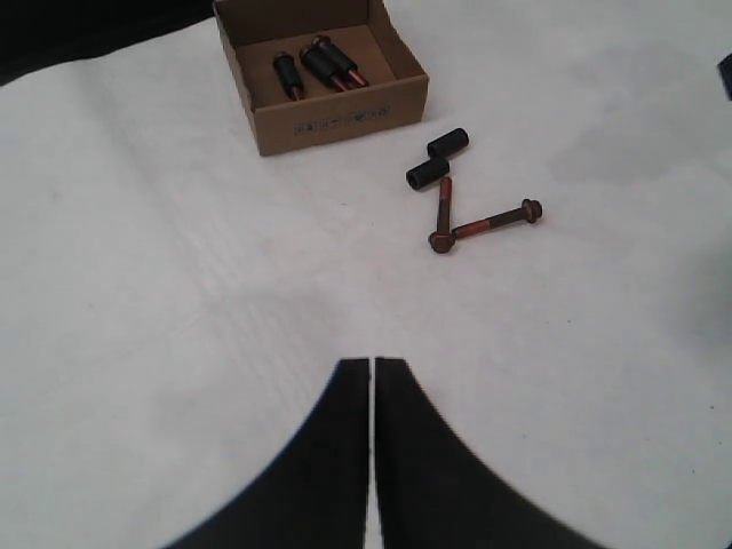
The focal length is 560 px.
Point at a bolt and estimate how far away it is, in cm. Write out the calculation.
Pixel: (530, 212)
Opposite edges: (459, 240), (541, 206)
Size in the image = sqrt((541 - 459)^2 + (240 - 206)^2) = 89 px
True size ≈ 6.8 cm
Distance from the camera = focal length * true size / size in the image = 560 * 6.8 / 89 = 42.8 cm
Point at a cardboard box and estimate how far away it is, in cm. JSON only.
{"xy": [257, 29], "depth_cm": 53.3}
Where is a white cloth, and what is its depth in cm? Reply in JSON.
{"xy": [191, 279], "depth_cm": 41.0}
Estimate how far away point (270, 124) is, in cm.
44.1
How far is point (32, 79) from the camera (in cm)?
50.8
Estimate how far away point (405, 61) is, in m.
0.497
